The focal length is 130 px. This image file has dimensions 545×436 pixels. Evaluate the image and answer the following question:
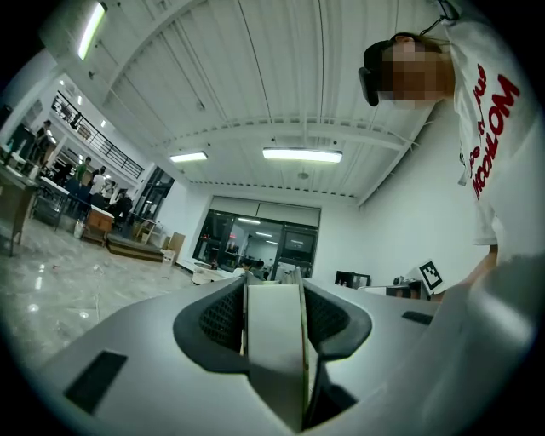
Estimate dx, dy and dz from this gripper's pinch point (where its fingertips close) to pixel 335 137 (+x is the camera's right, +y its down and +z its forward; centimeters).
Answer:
(92.1, -111.1, 140.6)

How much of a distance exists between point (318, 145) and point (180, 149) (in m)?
3.057

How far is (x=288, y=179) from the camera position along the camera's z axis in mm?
3000

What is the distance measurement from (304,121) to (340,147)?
0.818 metres

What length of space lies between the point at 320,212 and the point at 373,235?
134.8 cm

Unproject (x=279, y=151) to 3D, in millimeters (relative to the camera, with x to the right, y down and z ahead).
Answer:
(156, -920, 1782)

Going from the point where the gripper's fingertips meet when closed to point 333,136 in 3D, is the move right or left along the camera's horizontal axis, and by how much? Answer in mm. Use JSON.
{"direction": "right", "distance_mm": 881}

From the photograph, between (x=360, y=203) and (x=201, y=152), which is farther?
(x=360, y=203)

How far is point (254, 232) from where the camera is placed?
362.3 cm

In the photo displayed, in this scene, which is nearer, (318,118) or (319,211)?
(318,118)

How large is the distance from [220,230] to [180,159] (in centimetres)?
227.4

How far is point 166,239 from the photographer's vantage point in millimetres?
3610

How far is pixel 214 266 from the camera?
2.775 m

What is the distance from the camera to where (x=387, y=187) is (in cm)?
182.9

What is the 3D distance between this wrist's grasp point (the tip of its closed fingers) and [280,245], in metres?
3.272

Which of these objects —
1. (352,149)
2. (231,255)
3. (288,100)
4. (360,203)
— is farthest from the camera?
(231,255)

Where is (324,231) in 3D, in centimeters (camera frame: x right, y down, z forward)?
(132.0, 43.0, 293.3)

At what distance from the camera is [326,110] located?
1.335 m

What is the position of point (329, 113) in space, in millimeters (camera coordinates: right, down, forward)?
(814, -1338, 1366)

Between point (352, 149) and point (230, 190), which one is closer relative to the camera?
point (352, 149)

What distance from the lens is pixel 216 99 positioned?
1.443 meters

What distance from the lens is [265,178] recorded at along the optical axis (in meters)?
3.186

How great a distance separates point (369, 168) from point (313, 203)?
1566 mm

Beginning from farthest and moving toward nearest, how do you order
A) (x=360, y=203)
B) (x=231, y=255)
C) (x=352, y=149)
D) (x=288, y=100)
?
(x=231, y=255) > (x=360, y=203) > (x=352, y=149) > (x=288, y=100)

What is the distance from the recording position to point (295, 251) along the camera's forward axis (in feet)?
10.353

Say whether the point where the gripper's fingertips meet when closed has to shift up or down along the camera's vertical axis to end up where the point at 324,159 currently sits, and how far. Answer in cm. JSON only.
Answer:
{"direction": "up", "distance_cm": 84.3}

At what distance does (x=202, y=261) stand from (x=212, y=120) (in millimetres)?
3713
